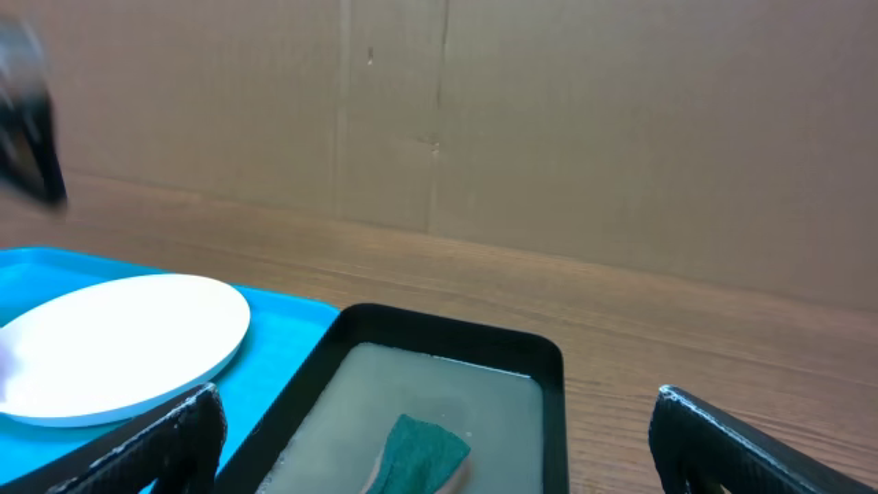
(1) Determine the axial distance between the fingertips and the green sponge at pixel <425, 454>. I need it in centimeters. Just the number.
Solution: 13.8
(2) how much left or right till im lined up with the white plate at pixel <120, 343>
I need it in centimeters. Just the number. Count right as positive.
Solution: -26.7
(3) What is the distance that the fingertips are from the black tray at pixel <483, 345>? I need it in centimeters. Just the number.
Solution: 29.6
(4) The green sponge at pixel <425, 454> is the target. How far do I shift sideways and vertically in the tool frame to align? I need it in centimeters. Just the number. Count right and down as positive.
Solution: -0.7, 17.7
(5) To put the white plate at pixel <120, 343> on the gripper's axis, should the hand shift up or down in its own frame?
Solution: down
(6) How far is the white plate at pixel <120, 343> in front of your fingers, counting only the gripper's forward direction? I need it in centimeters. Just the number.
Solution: 23.0
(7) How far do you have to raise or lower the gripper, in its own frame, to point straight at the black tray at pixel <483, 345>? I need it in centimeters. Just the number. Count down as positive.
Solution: 16.6
